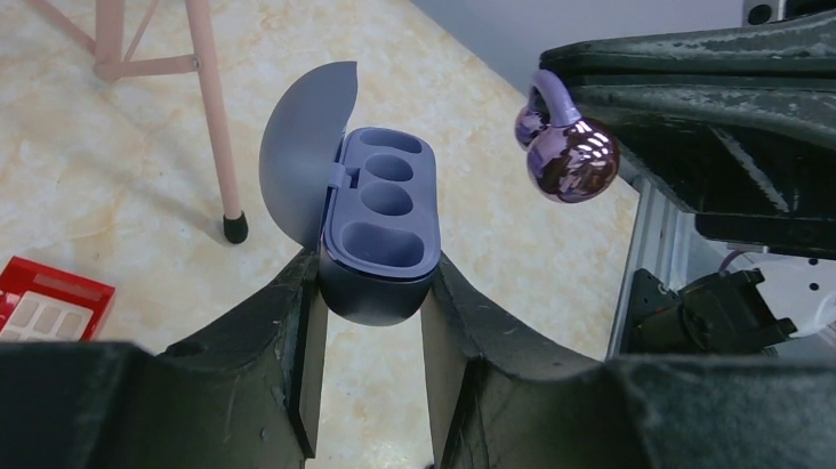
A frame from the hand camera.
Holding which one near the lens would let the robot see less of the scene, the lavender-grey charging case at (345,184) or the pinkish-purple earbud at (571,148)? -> The lavender-grey charging case
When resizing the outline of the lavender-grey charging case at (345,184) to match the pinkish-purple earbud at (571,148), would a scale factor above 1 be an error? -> Yes
